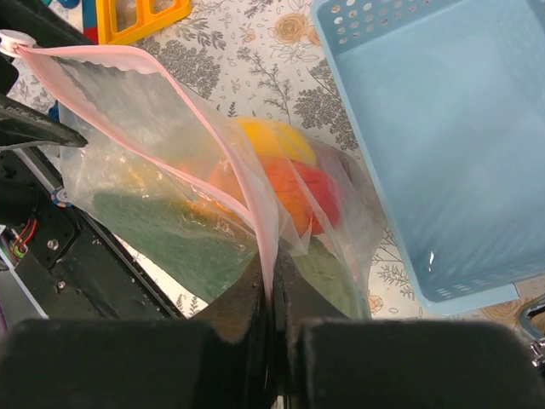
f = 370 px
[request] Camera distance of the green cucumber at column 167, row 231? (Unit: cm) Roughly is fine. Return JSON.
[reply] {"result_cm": 19}
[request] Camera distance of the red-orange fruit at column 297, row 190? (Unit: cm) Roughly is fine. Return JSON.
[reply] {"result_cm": 23}
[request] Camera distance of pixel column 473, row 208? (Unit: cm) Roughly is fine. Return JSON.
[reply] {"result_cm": 34}
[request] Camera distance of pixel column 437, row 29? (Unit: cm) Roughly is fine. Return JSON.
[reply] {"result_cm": 38}
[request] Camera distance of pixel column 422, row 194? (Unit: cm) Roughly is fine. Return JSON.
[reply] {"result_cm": 36}
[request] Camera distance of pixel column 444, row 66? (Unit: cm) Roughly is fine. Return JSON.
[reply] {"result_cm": 37}
